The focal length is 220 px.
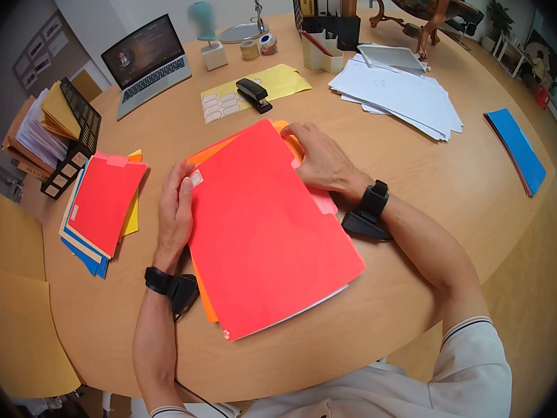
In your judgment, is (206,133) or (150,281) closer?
(150,281)

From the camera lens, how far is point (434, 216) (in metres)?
0.323

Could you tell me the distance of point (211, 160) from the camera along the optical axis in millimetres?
370

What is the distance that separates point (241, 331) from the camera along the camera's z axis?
0.266 metres

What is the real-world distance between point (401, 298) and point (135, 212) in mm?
539

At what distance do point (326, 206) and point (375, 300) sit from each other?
16.9 centimetres

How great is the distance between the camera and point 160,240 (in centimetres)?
30.5

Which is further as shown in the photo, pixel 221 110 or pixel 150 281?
pixel 221 110

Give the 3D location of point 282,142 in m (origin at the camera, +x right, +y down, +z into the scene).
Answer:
(0.006, -0.109, 0.341)

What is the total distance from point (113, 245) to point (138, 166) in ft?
0.626

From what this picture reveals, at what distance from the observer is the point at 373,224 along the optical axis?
0.999 ft

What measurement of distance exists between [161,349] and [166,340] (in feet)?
0.065

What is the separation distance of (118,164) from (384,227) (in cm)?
62.0

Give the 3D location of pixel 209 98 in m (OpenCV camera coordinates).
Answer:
(-0.180, -0.290, 0.490)

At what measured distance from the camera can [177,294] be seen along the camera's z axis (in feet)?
0.984

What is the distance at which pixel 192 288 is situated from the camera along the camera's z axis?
0.305 metres

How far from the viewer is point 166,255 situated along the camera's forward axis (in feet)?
0.977

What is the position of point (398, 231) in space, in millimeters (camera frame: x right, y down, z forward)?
(178, 33, 281)

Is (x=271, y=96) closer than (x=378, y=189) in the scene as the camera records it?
No

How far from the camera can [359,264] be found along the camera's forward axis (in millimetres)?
277

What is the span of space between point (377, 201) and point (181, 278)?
0.318 m
